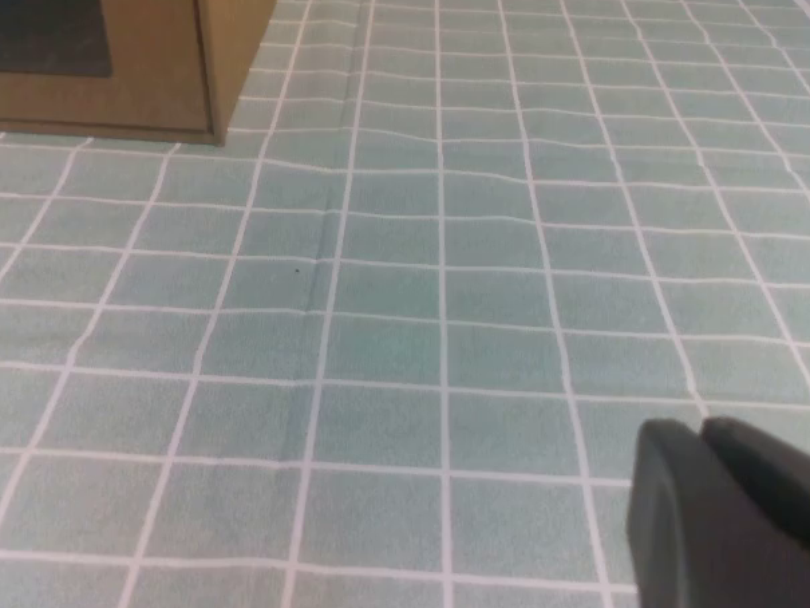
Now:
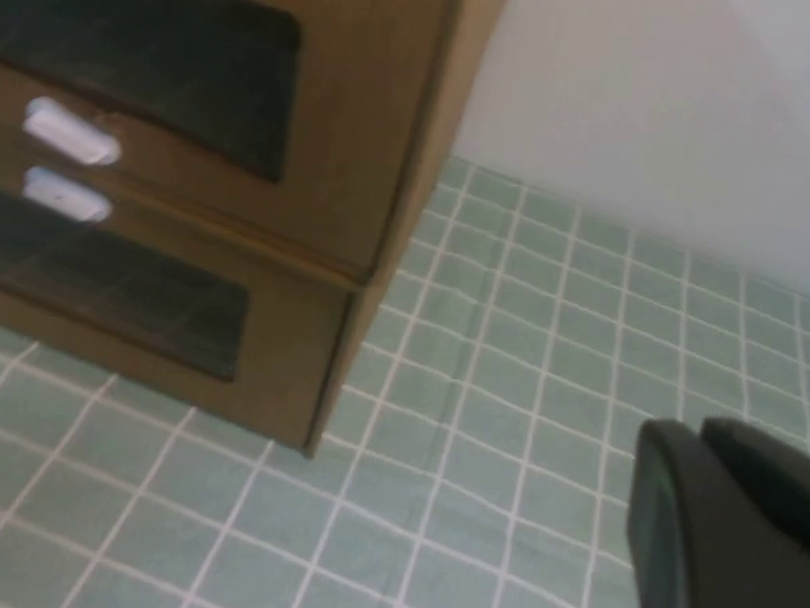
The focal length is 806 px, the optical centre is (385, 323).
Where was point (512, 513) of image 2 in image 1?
[437, 139]
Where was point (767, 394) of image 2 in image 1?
[658, 23]
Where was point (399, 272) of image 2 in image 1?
[270, 23]
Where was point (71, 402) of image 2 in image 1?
out of view
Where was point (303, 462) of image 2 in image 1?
[215, 148]
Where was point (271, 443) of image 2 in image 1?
[178, 145]
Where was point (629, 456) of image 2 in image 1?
[540, 82]
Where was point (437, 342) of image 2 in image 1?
[323, 55]
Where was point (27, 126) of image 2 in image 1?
out of view
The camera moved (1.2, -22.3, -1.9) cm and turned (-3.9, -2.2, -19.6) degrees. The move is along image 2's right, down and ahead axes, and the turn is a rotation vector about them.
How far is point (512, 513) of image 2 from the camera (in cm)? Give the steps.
Same point in image 1: (437, 139)
Lens distortion: small
With the camera's turn undone = (437, 139) rotated by (3.9, 2.2, 19.6) degrees = (538, 115)
Disparity in y = 115 - 513 = -398 px
Pixels from centre = 115 - 323 = -208 px
Depth = (focal length * move down - pixels from centre * move ahead) / disparity = (806 * (-22.3) - (-208) * (-1.9)) / (-398) = (-17973.8 - 395.2) / (-398) = -18369 / (-398) = 46.2 cm
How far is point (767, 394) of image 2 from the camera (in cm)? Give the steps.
Same point in image 1: (658, 23)
Lens distortion: small
With the camera's turn undone = (658, 23) rotated by (3.9, 2.2, 19.6) degrees = (798, 75)
Disparity in y = 75 - 394 = -319 px
Pixels from centre = 75 - 323 = -248 px
Depth = (focal length * move down - pixels from centre * move ahead) / disparity = (806 * (-22.3) - (-248) * (-1.9)) / (-319) = (-17973.8 - 471.2) / (-319) = -18445 / (-319) = 57.8 cm
